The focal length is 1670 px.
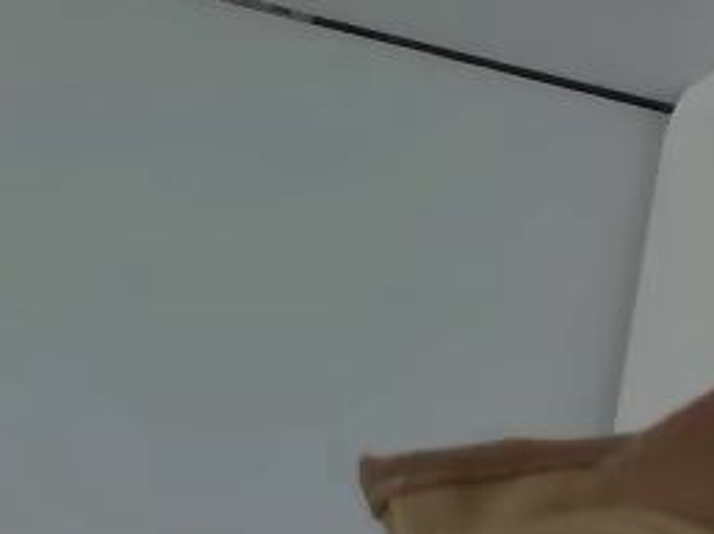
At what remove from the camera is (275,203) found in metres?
0.813

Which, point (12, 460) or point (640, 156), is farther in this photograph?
point (640, 156)

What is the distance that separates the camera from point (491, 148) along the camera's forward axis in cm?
84.1

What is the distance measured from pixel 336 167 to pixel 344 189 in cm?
1.2

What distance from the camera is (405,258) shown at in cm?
82.2

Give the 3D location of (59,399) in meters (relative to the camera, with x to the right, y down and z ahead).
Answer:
(-0.138, 0.062, 0.774)

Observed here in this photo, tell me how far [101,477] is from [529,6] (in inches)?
11.43

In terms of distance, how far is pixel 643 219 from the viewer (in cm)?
85.2

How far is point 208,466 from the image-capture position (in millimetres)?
784

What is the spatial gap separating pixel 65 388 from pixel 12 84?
0.150 metres

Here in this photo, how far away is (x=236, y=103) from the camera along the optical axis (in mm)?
817

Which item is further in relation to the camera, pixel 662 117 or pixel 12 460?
pixel 662 117

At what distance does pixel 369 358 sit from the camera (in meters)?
0.810

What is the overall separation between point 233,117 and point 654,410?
0.784 feet

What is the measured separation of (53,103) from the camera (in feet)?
2.616

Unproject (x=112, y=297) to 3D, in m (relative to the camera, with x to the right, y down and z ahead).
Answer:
(-0.116, 0.015, 0.788)

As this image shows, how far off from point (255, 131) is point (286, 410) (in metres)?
0.137

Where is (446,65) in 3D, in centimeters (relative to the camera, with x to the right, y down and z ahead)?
(4.4, -10.1, 84.2)

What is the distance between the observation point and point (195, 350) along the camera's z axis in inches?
31.19

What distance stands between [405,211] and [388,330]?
0.060 metres
